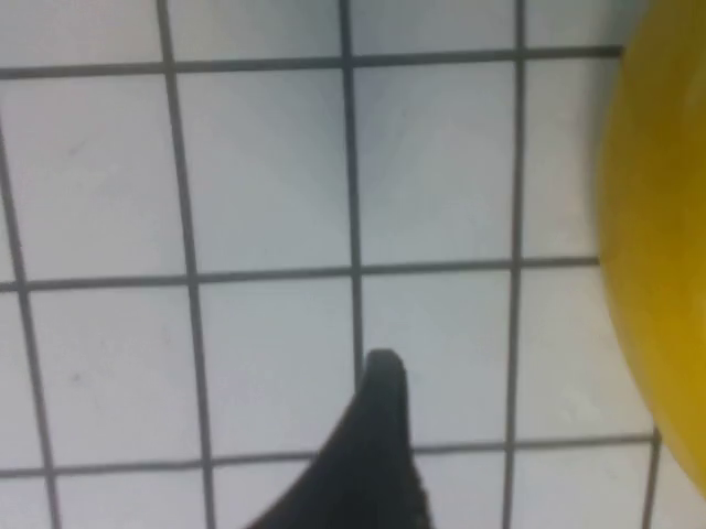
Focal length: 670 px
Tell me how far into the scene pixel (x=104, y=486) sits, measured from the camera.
17.4 centimetres
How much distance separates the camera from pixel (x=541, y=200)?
16.1 centimetres
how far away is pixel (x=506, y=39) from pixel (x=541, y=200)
3.8 centimetres
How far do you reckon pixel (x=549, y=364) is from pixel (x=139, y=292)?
10.5 centimetres
